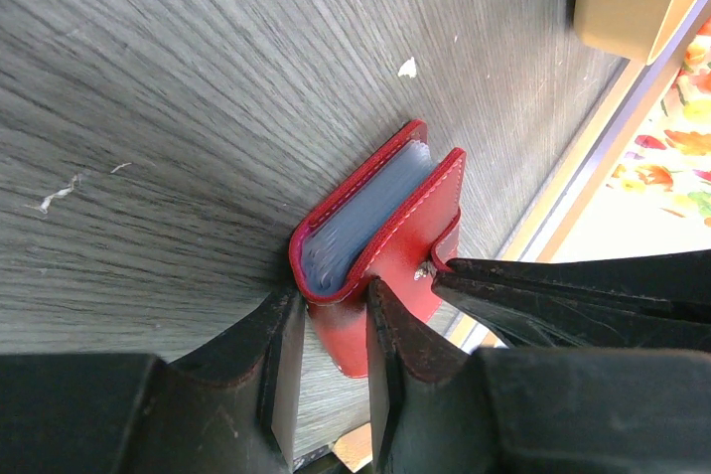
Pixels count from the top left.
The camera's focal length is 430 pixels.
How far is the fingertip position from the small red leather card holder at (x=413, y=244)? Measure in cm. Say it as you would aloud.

Three centimetres

